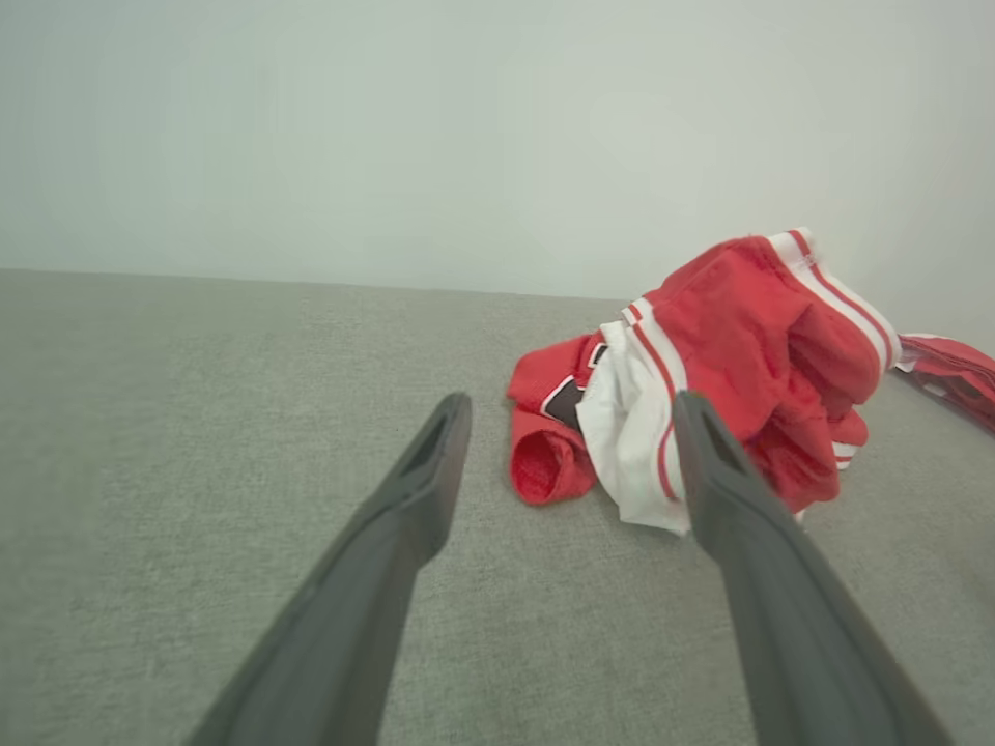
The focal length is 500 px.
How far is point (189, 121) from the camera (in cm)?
43.6
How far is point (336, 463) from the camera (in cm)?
22.5
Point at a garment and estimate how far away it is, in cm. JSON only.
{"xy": [750, 333], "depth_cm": 20.3}
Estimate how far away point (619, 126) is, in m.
0.568
